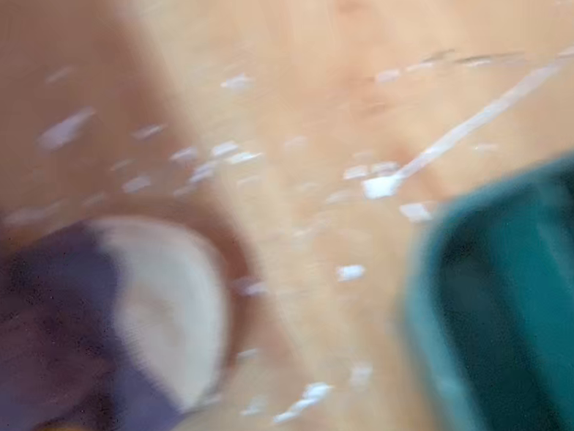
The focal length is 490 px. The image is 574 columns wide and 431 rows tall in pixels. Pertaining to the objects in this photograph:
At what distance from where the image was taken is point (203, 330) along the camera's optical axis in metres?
0.22

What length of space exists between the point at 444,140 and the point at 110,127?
15.6 cm

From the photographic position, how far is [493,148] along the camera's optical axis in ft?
0.81

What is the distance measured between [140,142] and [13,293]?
75 mm

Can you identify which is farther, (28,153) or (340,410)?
(28,153)

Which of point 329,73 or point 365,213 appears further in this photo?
point 329,73

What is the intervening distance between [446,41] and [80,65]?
17.9 centimetres

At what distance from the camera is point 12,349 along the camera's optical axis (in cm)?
19.6

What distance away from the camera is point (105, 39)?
266 millimetres

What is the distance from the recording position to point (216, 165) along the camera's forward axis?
0.810 ft

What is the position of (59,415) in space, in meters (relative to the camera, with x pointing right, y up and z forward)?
(-0.070, -0.062, 0.187)

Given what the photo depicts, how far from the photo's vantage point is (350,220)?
23.8 cm

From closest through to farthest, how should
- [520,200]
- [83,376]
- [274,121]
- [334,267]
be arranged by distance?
[520,200]
[83,376]
[334,267]
[274,121]

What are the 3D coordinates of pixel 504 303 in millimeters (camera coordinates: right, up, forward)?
(104, -40, 221)

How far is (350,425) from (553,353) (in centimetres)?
9.4

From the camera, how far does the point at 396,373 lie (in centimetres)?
21.9

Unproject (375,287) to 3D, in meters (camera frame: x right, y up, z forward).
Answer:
(0.042, -0.032, 0.229)

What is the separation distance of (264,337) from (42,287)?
8.5 centimetres

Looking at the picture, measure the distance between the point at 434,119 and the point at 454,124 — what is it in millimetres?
11

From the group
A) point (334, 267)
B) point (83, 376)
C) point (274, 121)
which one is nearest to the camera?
point (83, 376)

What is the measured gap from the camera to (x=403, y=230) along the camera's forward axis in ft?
0.78

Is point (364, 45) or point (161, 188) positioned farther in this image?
point (364, 45)

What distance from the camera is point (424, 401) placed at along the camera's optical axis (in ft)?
0.70
